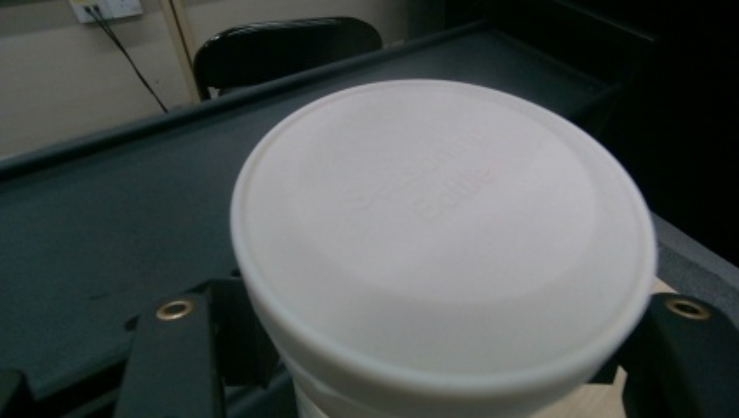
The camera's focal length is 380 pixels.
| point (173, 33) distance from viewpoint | 144.3 centimeters |
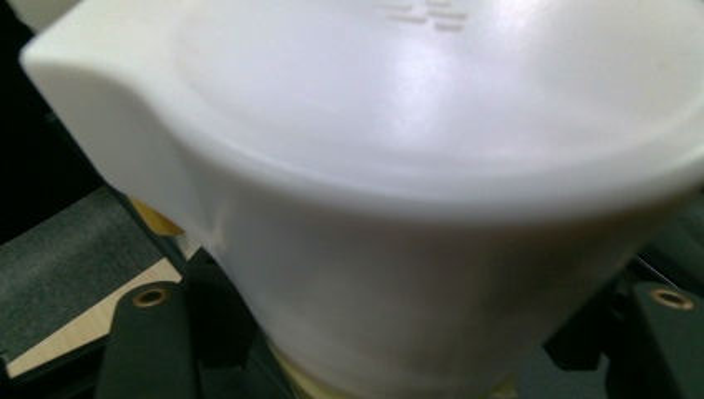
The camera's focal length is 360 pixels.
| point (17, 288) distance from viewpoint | 117.6 centimeters |
